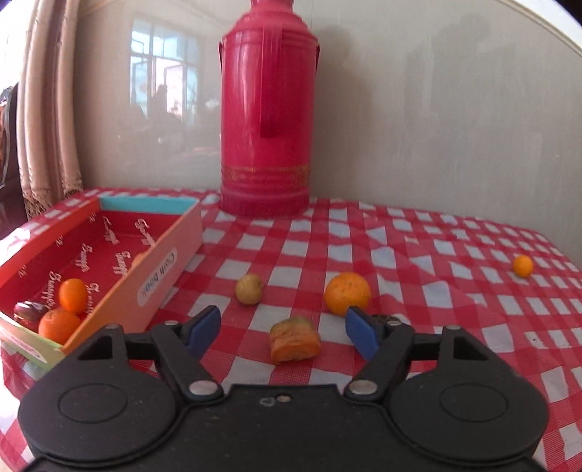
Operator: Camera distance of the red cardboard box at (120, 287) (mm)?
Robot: 157 mm
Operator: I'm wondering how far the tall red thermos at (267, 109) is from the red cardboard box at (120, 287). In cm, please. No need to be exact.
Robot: 27 cm
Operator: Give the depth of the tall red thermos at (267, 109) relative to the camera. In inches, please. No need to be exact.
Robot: 12 in
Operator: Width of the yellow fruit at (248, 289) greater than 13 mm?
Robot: Yep
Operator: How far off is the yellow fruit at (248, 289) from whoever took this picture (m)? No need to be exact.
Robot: 0.22 m
